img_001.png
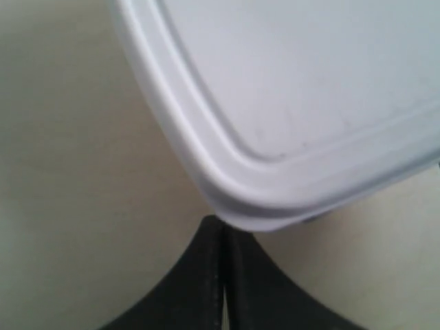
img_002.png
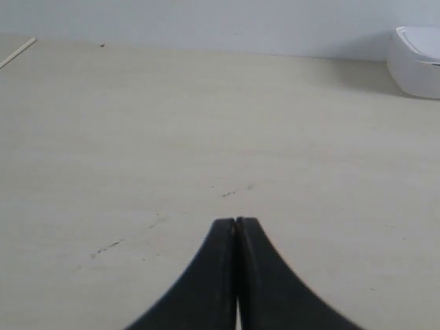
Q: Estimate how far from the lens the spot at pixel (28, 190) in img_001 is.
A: I'd say 0.151 m.
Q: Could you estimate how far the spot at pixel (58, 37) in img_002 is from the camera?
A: Depth: 0.681 m.
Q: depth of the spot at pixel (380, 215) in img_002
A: It's 0.366 m away.
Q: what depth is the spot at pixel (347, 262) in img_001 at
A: The spot at pixel (347, 262) in img_001 sits about 0.143 m away.
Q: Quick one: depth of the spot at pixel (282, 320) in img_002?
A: 0.067 m or so.
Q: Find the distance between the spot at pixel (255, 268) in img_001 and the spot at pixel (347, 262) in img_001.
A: roughly 0.079 m
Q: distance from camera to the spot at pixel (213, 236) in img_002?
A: I'd say 0.103 m.
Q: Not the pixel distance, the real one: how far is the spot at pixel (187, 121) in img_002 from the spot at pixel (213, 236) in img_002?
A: Just about 0.394 m.
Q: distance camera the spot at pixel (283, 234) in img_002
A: It's roughly 0.345 m from the lens.
